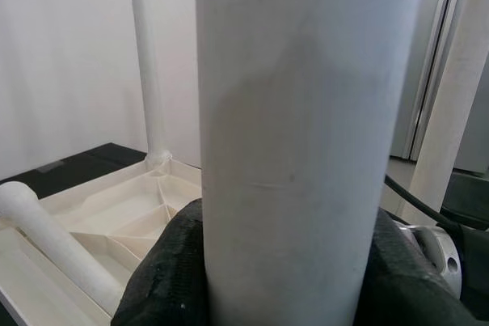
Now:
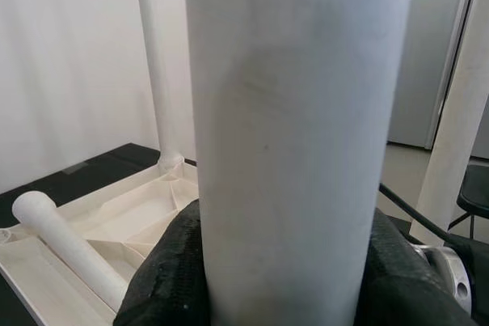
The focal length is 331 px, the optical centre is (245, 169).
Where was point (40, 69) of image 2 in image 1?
[23, 58]
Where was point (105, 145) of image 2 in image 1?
[89, 140]
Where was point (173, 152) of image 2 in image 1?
[161, 149]
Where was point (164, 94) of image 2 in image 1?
[153, 88]
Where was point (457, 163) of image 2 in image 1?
[446, 158]
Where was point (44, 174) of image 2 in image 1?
[24, 167]
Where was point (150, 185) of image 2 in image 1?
[136, 181]
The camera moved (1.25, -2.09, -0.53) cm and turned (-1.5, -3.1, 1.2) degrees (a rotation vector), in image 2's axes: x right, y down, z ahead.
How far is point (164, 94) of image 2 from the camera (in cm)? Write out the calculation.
Same point in image 1: (153, 88)
Lens distortion: small
Corrected for the turn = (153, 88) rotated by (1.5, 3.1, -1.2) degrees = (170, 82)
Shift in y = 82 - 94 = -12 px
Pixels from centre = 82 - 169 = -87 px
Depth = (focal length * move down - pixels from centre * move ahead) / shift = (331 * (-2.09) - (-87) * (-0.53)) / (-12) = (-691.79 - 46.11) / (-12) = -737.9 / (-12) = 61.5 cm
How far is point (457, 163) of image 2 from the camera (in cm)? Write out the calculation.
Same point in image 1: (446, 158)
Lens distortion: small
Corrected for the turn = (446, 158) rotated by (1.5, 3.1, -1.2) degrees = (471, 144)
Shift in y = 144 - 163 = -19 px
Pixels from centre = 144 - 169 = -25 px
Depth = (focal length * move down - pixels from centre * move ahead) / shift = (331 * (-2.09) - (-25) * (-0.53)) / (-19) = (-691.79 - 13.25) / (-19) = -705.04 / (-19) = 37.1 cm
